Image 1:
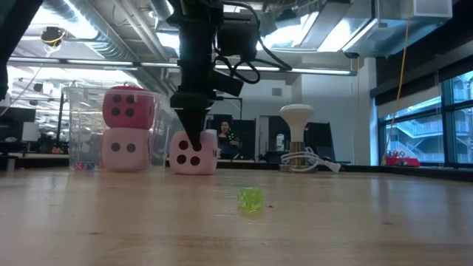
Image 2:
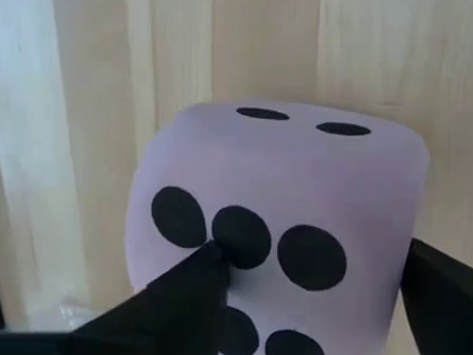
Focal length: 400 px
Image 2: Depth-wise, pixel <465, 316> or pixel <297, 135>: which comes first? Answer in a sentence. That would be pixel <465, 316>.
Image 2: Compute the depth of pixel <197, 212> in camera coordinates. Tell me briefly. 9.2 centimeters, roughly.
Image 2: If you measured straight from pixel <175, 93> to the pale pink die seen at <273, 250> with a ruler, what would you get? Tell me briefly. Roughly 6.0 centimeters.
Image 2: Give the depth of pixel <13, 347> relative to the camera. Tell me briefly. 3.8 centimeters, roughly.
